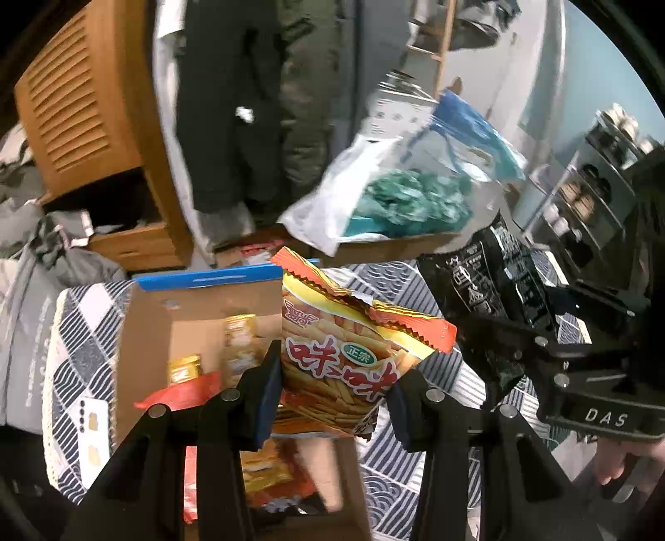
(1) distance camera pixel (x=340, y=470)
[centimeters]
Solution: Somewhere near 23.7 cm.
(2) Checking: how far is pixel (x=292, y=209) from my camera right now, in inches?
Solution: Pixel (x=292, y=209) sits about 19.9 in away.
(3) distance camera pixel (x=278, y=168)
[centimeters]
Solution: 46.9 cm, roughly.
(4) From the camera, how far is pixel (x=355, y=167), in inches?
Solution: Looks like 18.6 in.
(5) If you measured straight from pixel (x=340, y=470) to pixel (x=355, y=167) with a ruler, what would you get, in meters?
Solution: My estimate is 0.503 m.
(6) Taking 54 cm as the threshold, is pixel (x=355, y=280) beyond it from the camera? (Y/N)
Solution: N
